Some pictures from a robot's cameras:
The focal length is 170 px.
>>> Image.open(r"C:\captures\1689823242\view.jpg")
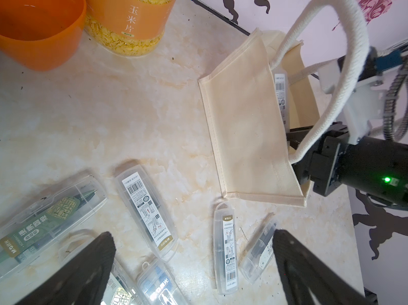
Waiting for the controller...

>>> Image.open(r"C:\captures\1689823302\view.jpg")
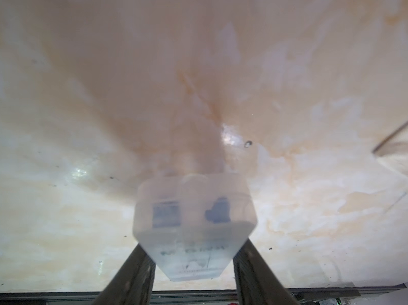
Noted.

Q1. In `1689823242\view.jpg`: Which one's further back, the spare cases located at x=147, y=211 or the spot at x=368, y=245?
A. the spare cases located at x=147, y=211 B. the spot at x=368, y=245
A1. B

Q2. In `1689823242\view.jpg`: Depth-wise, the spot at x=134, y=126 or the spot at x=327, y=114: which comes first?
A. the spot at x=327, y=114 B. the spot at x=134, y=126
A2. A

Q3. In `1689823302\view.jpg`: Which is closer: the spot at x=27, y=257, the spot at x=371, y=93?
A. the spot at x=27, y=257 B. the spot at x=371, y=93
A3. B

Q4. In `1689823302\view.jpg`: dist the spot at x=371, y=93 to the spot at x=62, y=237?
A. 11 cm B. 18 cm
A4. B

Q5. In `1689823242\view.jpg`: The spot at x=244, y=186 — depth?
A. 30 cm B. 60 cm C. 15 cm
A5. A

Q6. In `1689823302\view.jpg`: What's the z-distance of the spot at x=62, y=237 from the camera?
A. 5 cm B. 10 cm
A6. B

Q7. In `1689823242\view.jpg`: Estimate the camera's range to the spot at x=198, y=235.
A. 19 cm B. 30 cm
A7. B

